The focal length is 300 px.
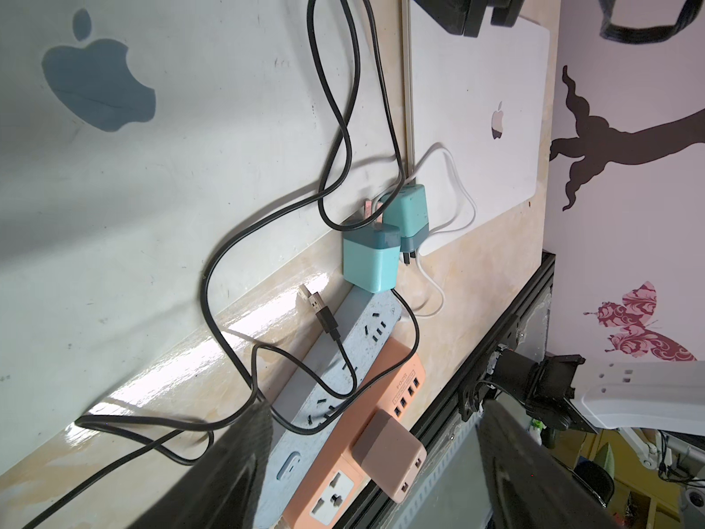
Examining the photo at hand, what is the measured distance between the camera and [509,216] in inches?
17.24

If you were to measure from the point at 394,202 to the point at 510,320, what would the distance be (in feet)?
1.342

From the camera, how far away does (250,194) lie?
0.166m

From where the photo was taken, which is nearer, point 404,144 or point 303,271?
point 303,271

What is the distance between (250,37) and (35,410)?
18.0 cm

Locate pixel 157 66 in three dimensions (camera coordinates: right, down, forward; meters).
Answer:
(-0.082, -0.079, 0.129)

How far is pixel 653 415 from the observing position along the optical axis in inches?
11.02

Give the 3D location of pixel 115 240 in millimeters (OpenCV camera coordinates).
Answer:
(-101, -10, 133)

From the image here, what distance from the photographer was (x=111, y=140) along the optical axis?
12.6 centimetres

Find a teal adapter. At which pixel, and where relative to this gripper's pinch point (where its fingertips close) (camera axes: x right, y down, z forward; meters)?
(369, 262), offset (0.007, -0.049, 0.118)

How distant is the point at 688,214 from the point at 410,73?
0.591 metres

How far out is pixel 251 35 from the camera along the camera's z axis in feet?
0.490

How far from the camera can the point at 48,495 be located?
0.494 ft

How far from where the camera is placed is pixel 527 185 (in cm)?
43.4

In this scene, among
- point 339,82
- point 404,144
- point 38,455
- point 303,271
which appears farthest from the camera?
point 404,144

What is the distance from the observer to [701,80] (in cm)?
40.2

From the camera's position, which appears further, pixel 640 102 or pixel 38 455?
pixel 640 102

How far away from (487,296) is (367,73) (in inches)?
14.13
